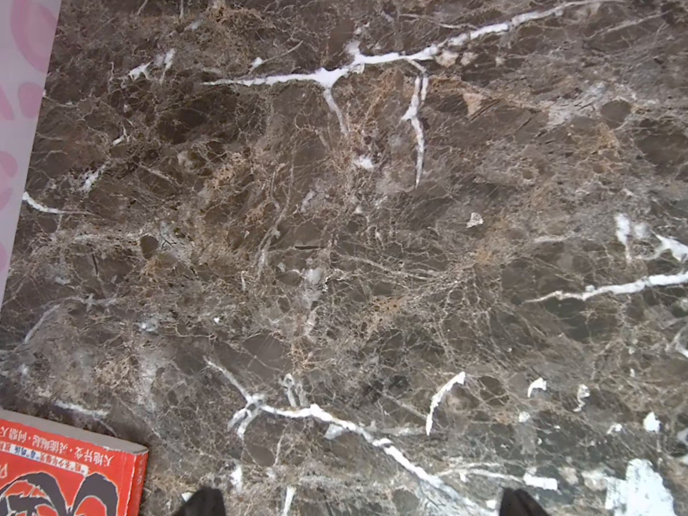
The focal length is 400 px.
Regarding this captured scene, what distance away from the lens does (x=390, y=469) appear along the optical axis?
0.788ft

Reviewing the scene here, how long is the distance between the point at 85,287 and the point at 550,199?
13.41 inches

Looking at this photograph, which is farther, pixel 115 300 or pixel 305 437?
pixel 115 300

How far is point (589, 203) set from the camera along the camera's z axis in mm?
238

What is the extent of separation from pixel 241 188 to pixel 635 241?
25.7cm

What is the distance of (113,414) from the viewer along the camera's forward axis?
0.965ft

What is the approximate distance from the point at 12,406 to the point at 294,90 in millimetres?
316

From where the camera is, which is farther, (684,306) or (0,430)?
(0,430)

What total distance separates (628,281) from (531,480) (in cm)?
12.2

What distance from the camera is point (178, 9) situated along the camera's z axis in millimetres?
340

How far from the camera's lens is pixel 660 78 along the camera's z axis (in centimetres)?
24.0

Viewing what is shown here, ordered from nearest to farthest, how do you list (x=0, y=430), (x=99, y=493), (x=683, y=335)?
(x=683, y=335), (x=99, y=493), (x=0, y=430)

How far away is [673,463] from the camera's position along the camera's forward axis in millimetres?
204

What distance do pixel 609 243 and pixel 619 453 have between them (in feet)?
0.369

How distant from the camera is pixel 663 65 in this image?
24.1 cm

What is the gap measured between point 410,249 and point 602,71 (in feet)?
0.512

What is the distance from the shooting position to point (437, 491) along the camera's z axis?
0.759ft

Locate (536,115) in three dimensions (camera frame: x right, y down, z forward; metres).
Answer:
(0.122, -0.084, 0.254)

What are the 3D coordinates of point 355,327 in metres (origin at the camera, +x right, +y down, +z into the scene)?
(0.008, 0.044, 0.261)

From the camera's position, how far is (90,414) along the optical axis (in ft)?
0.981

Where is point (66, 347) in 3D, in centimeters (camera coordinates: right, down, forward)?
(-21.3, 6.6, 31.3)

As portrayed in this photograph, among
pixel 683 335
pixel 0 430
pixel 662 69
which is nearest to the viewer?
pixel 683 335

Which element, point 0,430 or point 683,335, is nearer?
point 683,335
